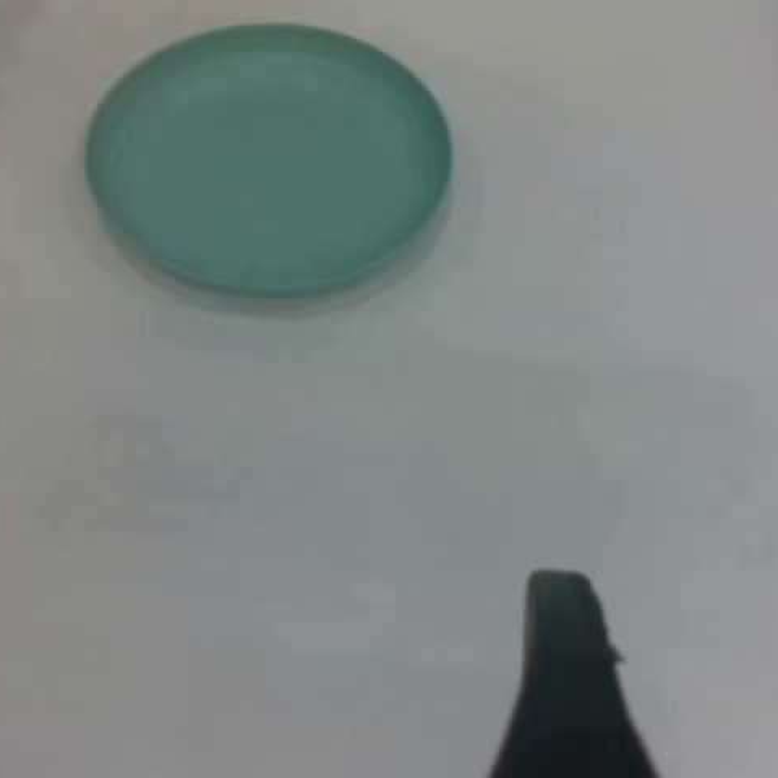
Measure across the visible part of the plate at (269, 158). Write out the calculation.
Actual span ≈ 20.3 cm
Opposite edges: (85, 161), (451, 161)
Apparent span = 451 - 85 = 366 px
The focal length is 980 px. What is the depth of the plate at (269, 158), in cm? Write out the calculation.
Distance from the camera = focal length · actual span / apparent span = 980 · 20.3 / 366 = 54.4 cm
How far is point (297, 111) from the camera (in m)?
0.589
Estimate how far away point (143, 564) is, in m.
0.444
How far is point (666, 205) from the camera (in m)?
0.569
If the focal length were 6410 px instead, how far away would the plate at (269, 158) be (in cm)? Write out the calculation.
Distance from the camera = focal length · actual span / apparent span = 6410 · 20.3 / 366 = 355.5 cm
